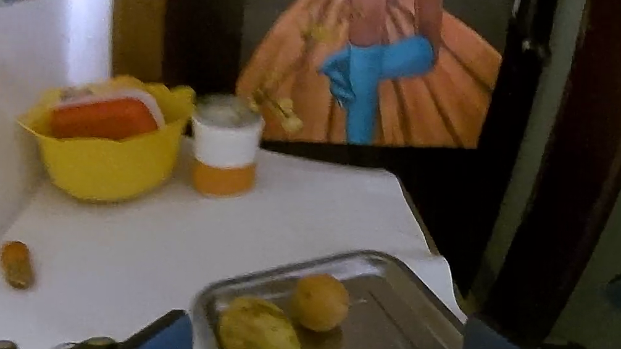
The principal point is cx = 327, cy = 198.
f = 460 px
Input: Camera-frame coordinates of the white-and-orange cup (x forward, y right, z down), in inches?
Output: 20.0, -4.6, -2.3
